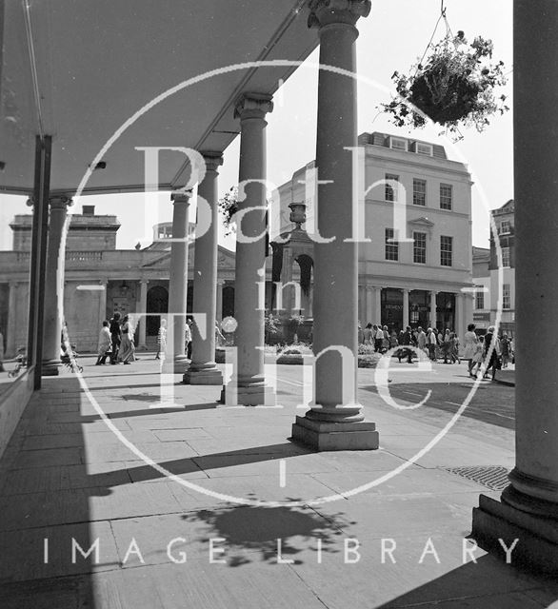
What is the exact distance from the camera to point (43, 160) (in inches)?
396

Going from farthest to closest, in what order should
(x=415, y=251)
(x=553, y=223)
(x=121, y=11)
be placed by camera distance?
(x=415, y=251) > (x=121, y=11) > (x=553, y=223)

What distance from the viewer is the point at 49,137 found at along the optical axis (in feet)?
35.4

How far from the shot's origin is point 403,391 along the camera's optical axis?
13625 millimetres

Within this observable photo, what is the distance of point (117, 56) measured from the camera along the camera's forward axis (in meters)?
8.17

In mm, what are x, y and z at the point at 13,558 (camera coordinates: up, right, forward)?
(-1491, -1558, 3195)

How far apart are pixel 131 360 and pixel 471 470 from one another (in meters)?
17.0

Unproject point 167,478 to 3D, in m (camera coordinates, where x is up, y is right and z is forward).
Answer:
(-1.58, -1.02, 4.94)

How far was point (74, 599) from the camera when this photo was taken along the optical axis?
272cm

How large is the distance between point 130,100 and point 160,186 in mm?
5818

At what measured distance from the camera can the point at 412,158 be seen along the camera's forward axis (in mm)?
43812

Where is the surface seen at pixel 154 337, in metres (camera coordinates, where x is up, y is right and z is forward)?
(-2.29, -8.65, 37.88)

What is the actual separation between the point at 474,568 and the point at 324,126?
478 cm

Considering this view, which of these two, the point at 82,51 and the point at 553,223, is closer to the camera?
the point at 553,223

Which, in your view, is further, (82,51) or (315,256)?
(82,51)

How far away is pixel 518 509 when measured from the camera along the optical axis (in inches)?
132

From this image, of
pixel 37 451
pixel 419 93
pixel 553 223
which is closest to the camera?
pixel 553 223

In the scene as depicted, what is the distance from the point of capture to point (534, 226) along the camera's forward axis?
336cm

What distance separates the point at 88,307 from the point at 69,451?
31488 mm

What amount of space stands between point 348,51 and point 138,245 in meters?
34.8

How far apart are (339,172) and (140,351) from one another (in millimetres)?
28840

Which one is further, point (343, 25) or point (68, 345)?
point (68, 345)

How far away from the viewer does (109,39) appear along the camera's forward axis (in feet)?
25.1
